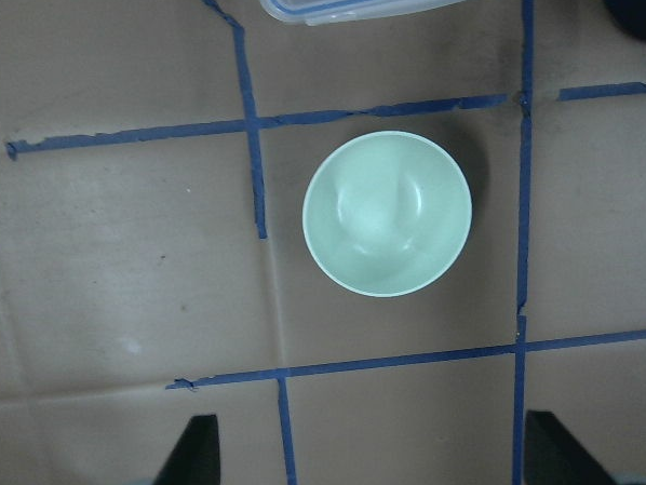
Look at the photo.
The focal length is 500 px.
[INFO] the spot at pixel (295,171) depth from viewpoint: 17.3 inches
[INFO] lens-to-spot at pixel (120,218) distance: 17.5 inches
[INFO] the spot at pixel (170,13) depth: 15.8 inches
